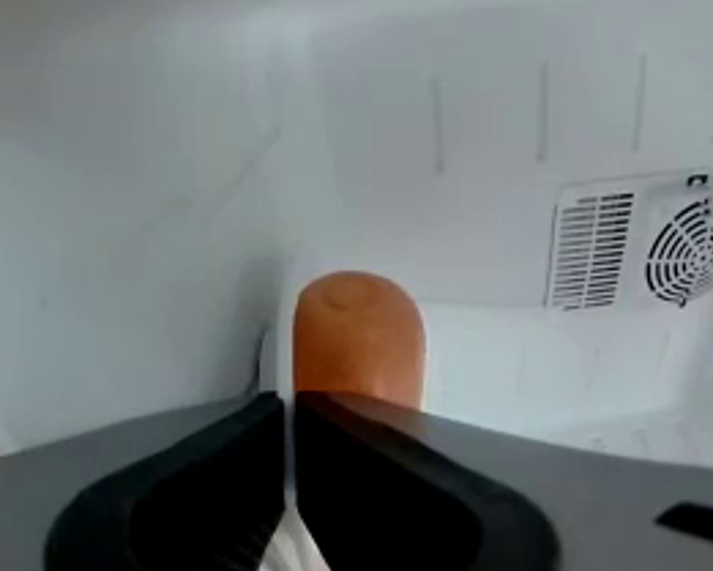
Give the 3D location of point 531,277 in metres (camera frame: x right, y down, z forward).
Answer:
(0.116, -0.003, 0.274)

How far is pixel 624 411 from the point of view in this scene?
0.348 metres

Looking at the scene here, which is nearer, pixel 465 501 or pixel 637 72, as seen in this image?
pixel 465 501

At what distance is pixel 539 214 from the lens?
9.67 inches

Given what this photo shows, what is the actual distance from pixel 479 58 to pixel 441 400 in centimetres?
26.4

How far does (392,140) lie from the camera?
0.716ft

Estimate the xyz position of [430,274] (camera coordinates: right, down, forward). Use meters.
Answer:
(0.049, -0.007, 0.276)

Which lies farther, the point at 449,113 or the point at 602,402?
the point at 602,402

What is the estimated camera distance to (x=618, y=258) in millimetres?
261

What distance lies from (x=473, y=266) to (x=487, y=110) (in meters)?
0.102

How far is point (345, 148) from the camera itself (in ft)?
0.724

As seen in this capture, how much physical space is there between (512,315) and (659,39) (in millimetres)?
195

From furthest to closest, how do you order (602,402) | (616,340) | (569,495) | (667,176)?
1. (602,402)
2. (616,340)
3. (667,176)
4. (569,495)

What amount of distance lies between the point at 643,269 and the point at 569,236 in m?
0.066

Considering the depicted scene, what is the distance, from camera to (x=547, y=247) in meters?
0.259

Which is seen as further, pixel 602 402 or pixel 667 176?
pixel 602 402

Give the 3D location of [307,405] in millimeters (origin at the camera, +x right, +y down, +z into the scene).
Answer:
(-12, 31, 108)

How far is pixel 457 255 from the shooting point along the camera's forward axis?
0.874 feet

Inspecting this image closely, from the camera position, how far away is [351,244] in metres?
0.257

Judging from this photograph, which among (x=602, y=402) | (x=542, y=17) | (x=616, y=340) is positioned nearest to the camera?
(x=542, y=17)

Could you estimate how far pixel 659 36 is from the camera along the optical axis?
0.175 metres

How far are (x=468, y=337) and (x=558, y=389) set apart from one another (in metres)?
0.101

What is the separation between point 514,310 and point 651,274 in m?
0.099
